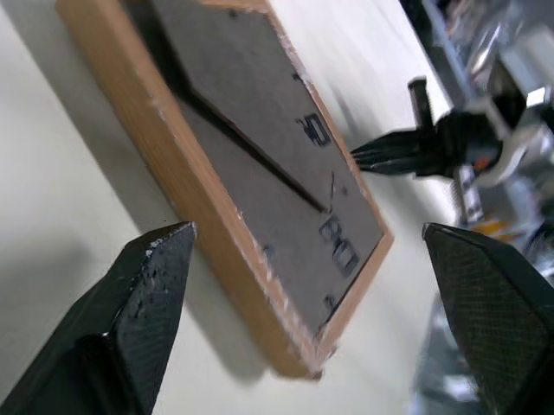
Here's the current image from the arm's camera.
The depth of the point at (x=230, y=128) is 14.0 cm.
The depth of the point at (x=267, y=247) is 13.3 cm.
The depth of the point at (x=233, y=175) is 13.3 cm.
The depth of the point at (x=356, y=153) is 25.9 cm.
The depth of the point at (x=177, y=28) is 13.0 cm.
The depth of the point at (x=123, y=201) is 12.6 cm.
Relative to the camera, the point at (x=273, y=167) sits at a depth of 15.5 cm.
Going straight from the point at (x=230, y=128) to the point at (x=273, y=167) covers 2.7 cm.
